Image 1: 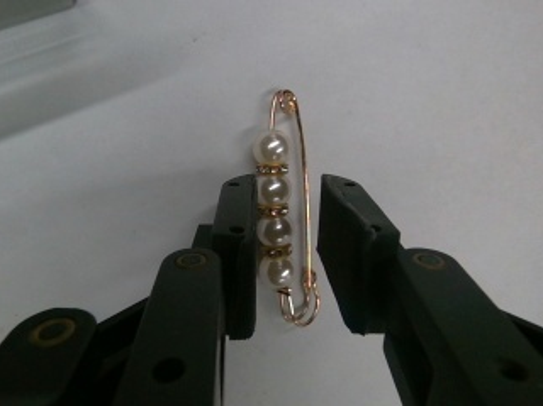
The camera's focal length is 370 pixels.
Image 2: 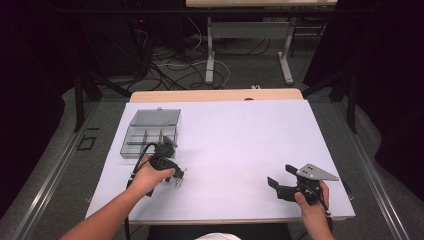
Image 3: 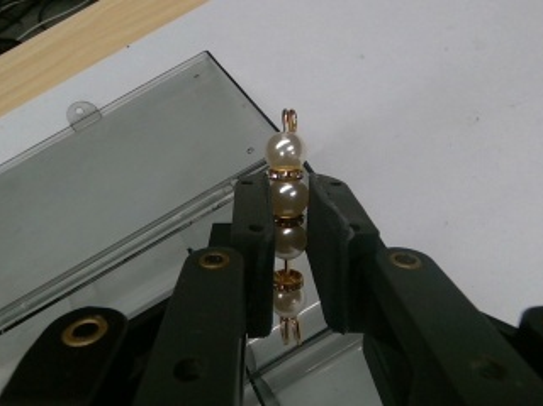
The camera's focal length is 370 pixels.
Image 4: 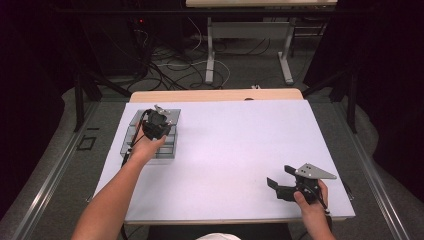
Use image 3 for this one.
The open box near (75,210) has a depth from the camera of 19.8 centimeters.
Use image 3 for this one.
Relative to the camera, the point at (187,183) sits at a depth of 19.2 centimeters.
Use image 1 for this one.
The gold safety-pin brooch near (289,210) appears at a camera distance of 11.8 centimeters.
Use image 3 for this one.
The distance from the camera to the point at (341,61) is 21.6 centimeters.
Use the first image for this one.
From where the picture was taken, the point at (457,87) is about 13.8 centimeters away.
